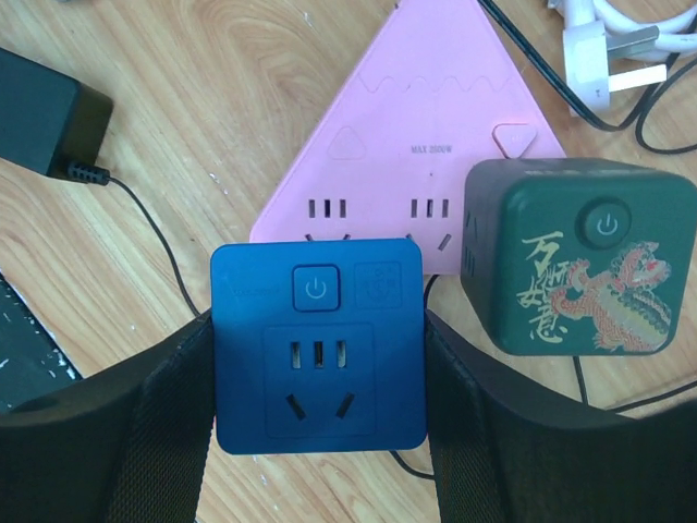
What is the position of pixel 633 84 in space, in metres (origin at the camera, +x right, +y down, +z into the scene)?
(0.116, -0.072, 0.191)

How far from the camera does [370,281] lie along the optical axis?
0.127 meters

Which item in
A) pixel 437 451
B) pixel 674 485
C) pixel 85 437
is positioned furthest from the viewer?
pixel 437 451

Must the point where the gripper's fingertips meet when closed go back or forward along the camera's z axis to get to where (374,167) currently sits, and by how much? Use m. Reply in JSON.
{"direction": "forward", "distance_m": 0.038}

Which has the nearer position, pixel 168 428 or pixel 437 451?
pixel 168 428

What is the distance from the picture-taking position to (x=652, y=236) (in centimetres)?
13.3

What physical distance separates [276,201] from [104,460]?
0.436ft

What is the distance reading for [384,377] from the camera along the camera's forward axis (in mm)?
126

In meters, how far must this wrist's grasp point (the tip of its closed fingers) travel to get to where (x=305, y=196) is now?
0.062

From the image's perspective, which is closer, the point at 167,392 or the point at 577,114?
the point at 167,392

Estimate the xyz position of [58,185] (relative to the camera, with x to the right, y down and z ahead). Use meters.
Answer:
(-0.144, -0.038, 0.229)

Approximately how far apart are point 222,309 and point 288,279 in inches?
0.77

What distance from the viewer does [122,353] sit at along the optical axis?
237 mm

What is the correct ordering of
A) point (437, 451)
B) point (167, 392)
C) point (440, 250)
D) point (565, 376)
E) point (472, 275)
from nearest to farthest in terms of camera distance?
point (167, 392)
point (437, 451)
point (472, 275)
point (440, 250)
point (565, 376)

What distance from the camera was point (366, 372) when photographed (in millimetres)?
125

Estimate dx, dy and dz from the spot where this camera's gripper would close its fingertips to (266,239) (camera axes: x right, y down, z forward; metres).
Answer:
(-0.026, -0.028, 0.047)

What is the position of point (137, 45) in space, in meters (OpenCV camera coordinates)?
(-0.101, -0.104, 0.221)

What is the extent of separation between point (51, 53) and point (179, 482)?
21.8 centimetres

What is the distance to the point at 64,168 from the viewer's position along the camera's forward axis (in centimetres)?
20.5

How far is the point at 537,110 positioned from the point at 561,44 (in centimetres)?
6.3

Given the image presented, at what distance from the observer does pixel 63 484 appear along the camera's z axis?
6.2 cm

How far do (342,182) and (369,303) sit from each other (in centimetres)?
7.7

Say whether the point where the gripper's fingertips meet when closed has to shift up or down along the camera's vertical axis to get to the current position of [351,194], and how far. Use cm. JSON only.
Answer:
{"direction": "up", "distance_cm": 4.6}

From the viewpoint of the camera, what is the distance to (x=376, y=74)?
6.98 inches

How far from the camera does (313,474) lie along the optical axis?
241 millimetres

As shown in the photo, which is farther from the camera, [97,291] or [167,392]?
[97,291]

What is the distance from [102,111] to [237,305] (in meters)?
0.149
